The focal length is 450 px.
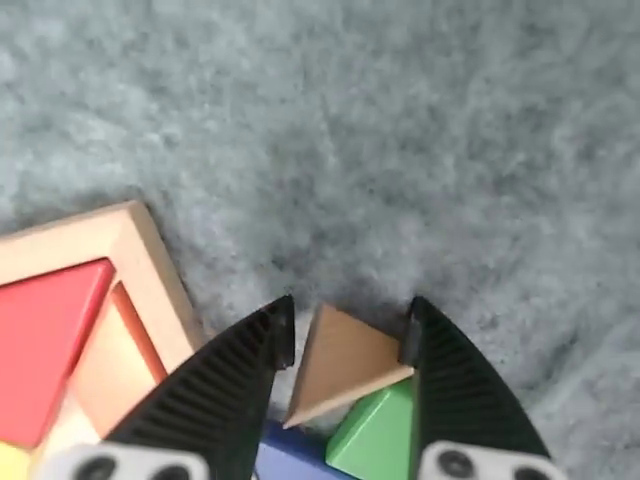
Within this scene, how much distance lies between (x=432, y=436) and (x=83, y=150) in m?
0.096

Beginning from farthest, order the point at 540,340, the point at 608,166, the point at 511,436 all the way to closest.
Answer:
the point at 540,340 > the point at 608,166 > the point at 511,436

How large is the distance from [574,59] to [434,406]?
74 millimetres

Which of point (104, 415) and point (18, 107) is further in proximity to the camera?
point (104, 415)

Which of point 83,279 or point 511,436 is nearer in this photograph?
point 511,436

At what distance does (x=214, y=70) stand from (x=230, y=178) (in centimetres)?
2.4

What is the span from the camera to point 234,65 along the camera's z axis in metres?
0.097

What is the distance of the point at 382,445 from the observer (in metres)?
0.125

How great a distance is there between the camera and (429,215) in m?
0.108

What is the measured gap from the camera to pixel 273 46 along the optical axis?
0.095m

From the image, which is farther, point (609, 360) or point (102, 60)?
point (609, 360)

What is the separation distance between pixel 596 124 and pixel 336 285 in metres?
0.069

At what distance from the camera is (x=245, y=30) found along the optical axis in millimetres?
94

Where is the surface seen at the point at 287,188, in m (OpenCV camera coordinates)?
(-0.006, -0.011, 0.108)

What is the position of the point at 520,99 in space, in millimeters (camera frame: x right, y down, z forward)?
(43, -28, 96)

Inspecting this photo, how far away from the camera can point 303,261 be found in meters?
0.116

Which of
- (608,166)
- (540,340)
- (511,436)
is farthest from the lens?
(540,340)

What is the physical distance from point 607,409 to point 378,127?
0.341ft

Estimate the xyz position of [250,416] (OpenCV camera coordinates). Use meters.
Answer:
(-0.012, 0.035, 0.088)

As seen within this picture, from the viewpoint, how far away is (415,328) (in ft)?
0.353

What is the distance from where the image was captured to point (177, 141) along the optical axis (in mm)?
104

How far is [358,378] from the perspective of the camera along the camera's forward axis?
0.108 m

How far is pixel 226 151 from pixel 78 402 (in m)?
0.085
